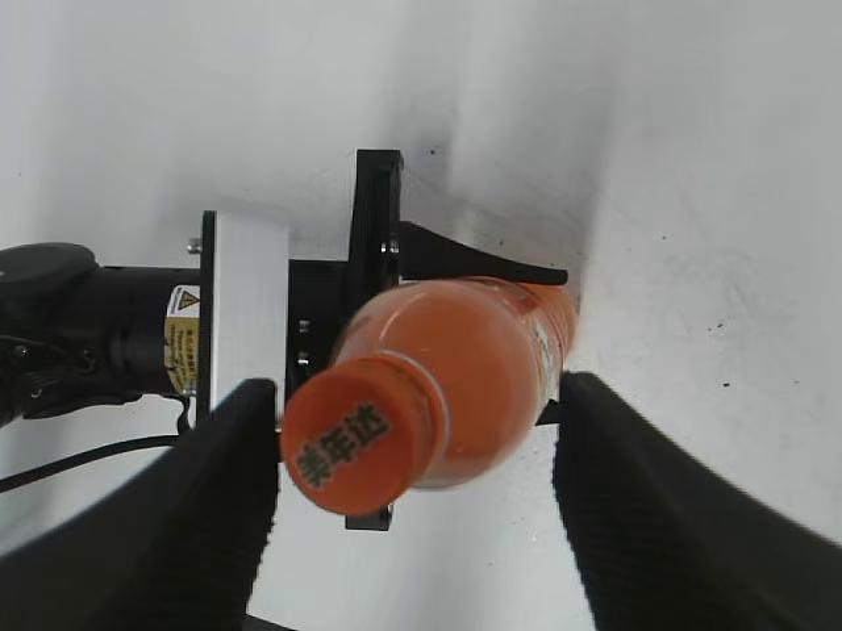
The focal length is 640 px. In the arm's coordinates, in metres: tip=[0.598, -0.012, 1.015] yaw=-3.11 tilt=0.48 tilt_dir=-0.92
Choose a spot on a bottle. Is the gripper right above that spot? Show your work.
Bottle: at (442, 375)
Spot straight below the gripper: (417, 427)
Offset right in the image ~ -0.001 m
Offset up in the image ~ 0.006 m
Image right, in the arm's axes = (cos(yaw), sin(yaw)) = (cos(-3.11), sin(-3.11)) = (-1.000, -0.032)
Image up, in the arm's axes = (-sin(yaw), cos(yaw)) = (0.032, -1.000)
Move = offset right * image right + offset up * image up = -0.001 * (-1.000, -0.032) + 0.006 * (0.032, -1.000) = (0.001, -0.006) m
Target = tip + move = (0.598, -0.012) + (0.001, -0.006) = (0.599, -0.018) m
Length of the move = sqrt(0.001**2 + (-0.006)**2) = 0.006 m
Lined up (within 0.02 m)? 0.006 < 0.02, so yes
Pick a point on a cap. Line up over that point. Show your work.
Cap: at (363, 423)
Spot straight below the gripper: (417, 427)
Offset right in the image ~ -0.008 m
Offset up in the image ~ 0.001 m
Image right, in the arm's axes = (cos(yaw), sin(yaw)) = (cos(-3.11), sin(-3.11)) = (-1.000, -0.032)
Image up, in the arm's axes = (-sin(yaw), cos(yaw)) = (0.032, -1.000)
Move = offset right * image right + offset up * image up = -0.008 * (-1.000, -0.032) + 0.001 * (0.032, -1.000) = (0.008, -0.001) m
Target = tip + move = (0.598, -0.012) + (0.008, -0.001) = (0.606, -0.013) m
Length of the move = sqrt(0.008**2 + (-0.001)**2) = 0.008 m
Lined up before the move (within 0.02 m)? 0.008 < 0.02, so yes
